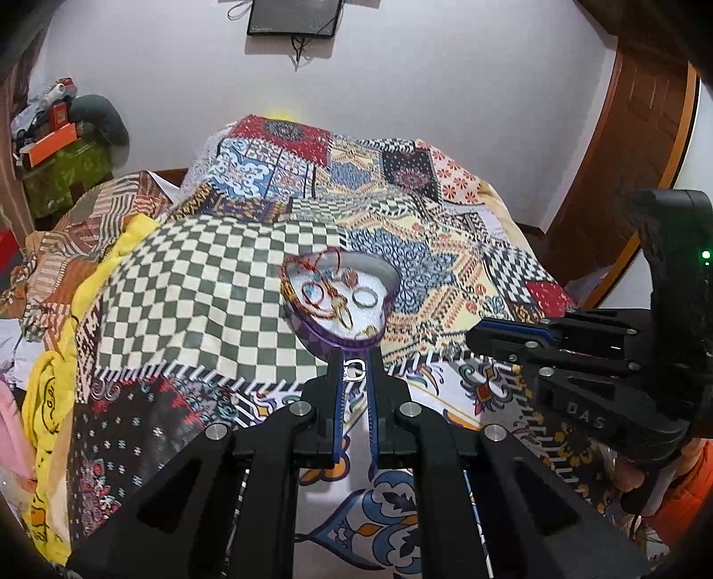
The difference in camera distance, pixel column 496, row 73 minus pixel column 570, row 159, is -0.42 meters.
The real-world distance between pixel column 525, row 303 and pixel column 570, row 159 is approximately 2.08 meters.
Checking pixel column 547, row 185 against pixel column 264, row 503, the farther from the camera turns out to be pixel column 547, row 185.
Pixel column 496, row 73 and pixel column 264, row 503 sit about 1.77 meters from each other.
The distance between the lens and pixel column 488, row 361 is 0.20 meters.
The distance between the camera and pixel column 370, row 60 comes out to 0.98 meters.
